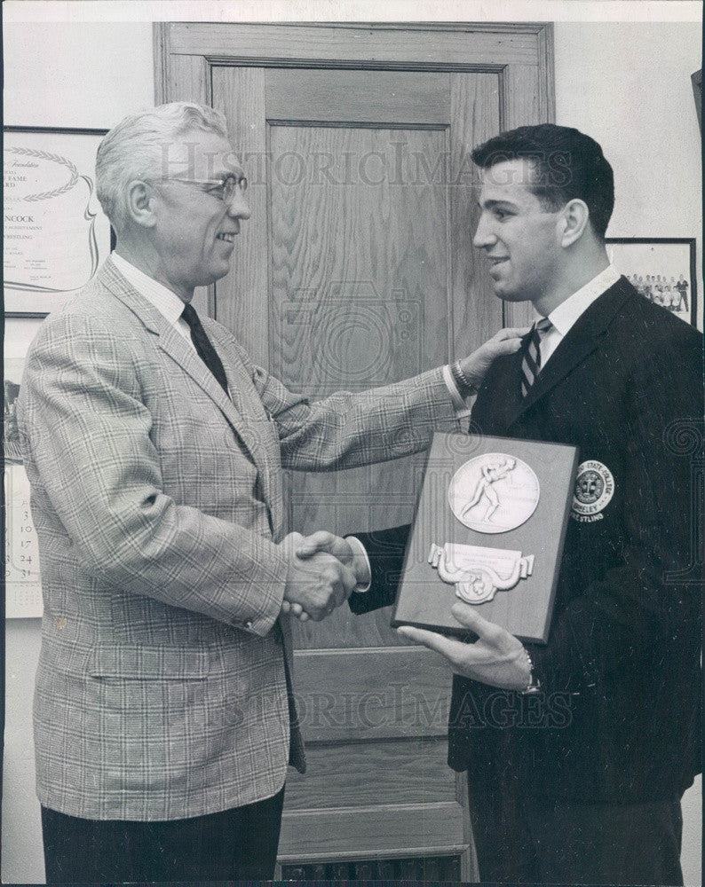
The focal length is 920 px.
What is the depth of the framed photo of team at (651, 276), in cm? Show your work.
Edge pixels: (609, 256), (696, 256)
Physical span ≈ 18.7 cm
Span in the image = 696 - 609 = 87 px
Depth = focal length × physical span / span in the image = 920 × 18.7 / 87 = 197.7 cm
